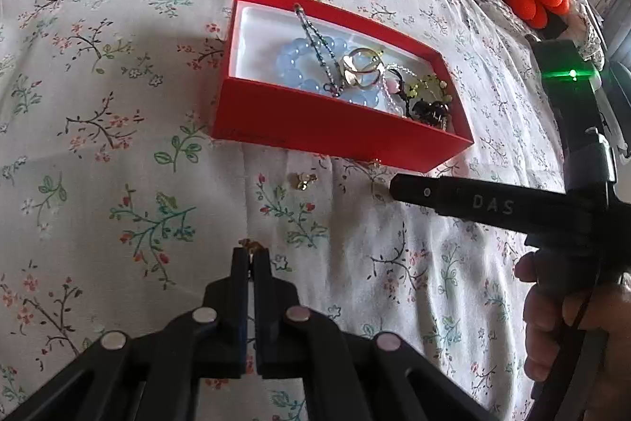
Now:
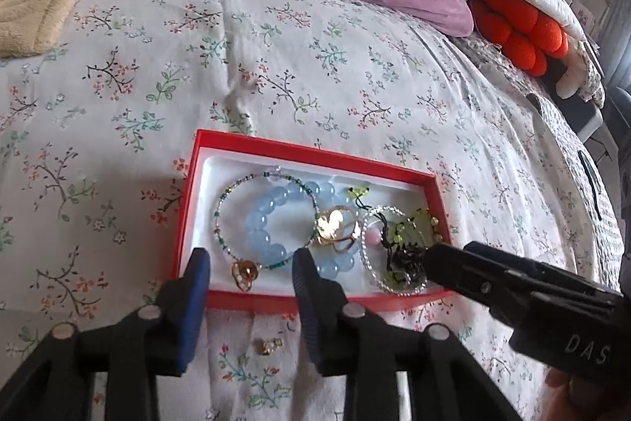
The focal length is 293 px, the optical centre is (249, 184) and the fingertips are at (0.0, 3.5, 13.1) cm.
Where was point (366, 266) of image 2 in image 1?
[390, 101]
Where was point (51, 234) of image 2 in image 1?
[84, 85]
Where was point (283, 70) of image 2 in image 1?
out of view
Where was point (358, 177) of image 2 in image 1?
[374, 41]
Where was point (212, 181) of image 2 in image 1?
[249, 24]
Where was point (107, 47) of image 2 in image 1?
out of view
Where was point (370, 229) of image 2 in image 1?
[388, 79]
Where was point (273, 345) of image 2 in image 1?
[308, 178]
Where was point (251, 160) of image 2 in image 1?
[283, 13]
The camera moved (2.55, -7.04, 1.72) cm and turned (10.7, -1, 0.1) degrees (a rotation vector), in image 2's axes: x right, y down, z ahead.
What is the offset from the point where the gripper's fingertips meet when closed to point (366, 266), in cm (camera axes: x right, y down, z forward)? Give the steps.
Same point in image 1: (390, 101)
Lens distortion: too large to triangulate
Depth by eye: about 16.5 cm
Right of the camera: about 7.2 cm
Down from the camera: about 5.0 cm
From the fingertips = (right, down, depth) - fingertips = (7.2, 5.0, 16.5) - (0.0, 3.5, 13.1) = (7.2, 1.5, 3.4) cm
Would the fingertips close on that exact spot? no
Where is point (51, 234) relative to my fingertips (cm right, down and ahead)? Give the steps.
Same point in image 1: (84, 85)
Lens distortion: too large to triangulate
Depth by eye: about 17.0 cm
Right of the camera: about -14.0 cm
Down from the camera: about 3.5 cm
From the fingertips = (right, down, depth) - fingertips = (-14.0, 3.5, 17.0) - (0.0, 3.5, 13.1) = (-14.0, 0.0, 3.9) cm
Would the fingertips close on that exact spot? no
